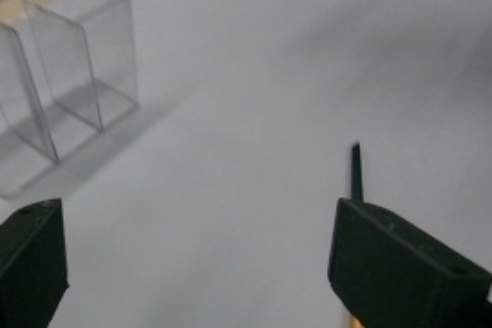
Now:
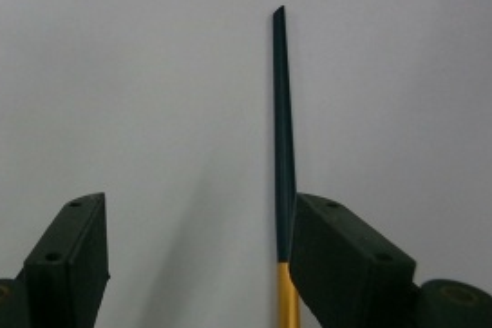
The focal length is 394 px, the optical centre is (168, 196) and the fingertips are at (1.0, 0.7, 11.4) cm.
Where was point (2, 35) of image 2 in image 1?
[181, 125]
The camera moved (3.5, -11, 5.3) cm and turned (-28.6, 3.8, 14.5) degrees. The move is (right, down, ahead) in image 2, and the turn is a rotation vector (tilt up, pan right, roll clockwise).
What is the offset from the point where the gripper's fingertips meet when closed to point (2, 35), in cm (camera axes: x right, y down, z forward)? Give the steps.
Match in image 1: (181, 125)
Lens distortion: small
With the camera's turn undone = (181, 125) rotated by (28.6, -3.8, -14.5) degrees = (102, -116)
Disparity in y = -116 − 35 = -151 px
Pixels from centre = -116 − 196 = -312 px
Depth = (focal length × move down − pixels from centre × move ahead) ÷ disparity = (394 × (-11) − (-312) × 5.3) ÷ (-151) = (-4334 − (-1653.6)) ÷ (-151) = -2680.4 ÷ (-151) = 17.8 cm
Right of the camera = (x − centre x) × depth ÷ focal length = (2 − 168) × 17.8 ÷ 394 = -7.5 cm
Down from the camera = (y − centre y) × depth ÷ focal length = (35 − 196) × 17.8 ÷ 394 = -7.3 cm
Offset = (right, down, depth) − fingertips = (-7.5, -7.3, 17.8) − (1.0, 0.7, 11.4) = (-8.5, -8.0, 6.4) cm
Between the fingers? no
